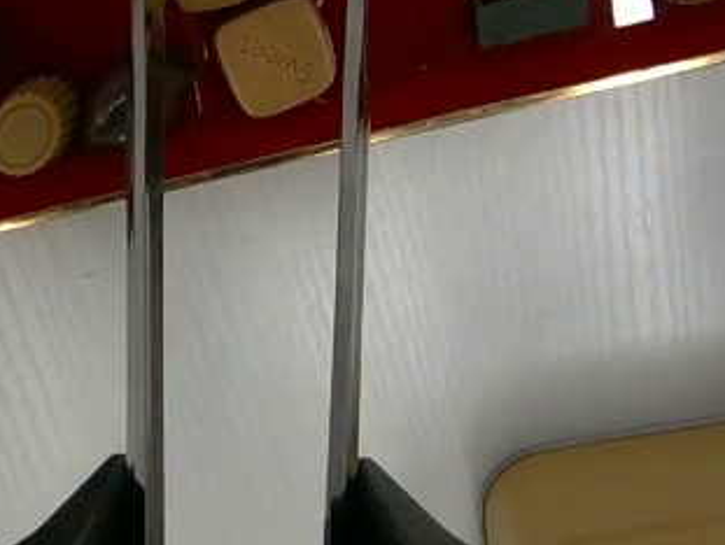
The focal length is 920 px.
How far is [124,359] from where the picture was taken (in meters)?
0.252

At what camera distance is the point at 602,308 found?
26.1 centimetres

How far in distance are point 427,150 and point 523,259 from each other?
0.040 meters

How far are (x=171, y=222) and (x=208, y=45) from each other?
47 millimetres

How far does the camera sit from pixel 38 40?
0.222m

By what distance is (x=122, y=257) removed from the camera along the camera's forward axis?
0.243 meters

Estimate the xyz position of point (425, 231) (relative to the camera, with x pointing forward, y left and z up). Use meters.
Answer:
(0.249, -0.016, 0.010)

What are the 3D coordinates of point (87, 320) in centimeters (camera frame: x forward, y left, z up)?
(24.8, 7.6, -1.3)

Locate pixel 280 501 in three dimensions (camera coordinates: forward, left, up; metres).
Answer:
(0.273, 0.025, -0.070)

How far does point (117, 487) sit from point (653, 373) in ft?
0.621

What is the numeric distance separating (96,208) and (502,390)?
0.408ft

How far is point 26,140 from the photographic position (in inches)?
8.35

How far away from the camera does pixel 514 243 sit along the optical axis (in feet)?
0.828

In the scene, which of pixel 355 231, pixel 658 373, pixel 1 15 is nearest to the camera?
pixel 1 15

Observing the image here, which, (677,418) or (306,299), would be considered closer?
(306,299)

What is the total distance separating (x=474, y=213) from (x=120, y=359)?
10.5 centimetres

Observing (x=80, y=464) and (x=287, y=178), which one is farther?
(x=80, y=464)

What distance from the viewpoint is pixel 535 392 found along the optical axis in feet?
0.880

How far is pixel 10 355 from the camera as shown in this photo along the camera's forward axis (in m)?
0.249

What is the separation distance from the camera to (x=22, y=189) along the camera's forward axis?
0.719ft

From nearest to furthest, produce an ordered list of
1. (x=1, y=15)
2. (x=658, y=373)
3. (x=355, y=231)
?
(x=1, y=15) → (x=355, y=231) → (x=658, y=373)

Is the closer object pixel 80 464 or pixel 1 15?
pixel 1 15

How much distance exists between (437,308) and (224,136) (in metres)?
0.076
